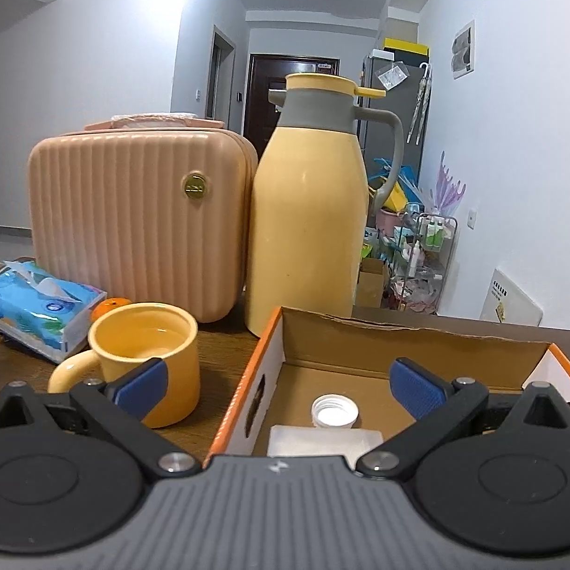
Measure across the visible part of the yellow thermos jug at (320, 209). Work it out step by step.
Actual size: about 13.1 cm
Edges: (252, 197), (367, 218)
Size in the image = sqrt((367 - 252)^2 + (218 - 197)^2) = 117 px
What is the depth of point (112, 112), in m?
2.32
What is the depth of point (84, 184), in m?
0.36
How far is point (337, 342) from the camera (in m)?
0.35
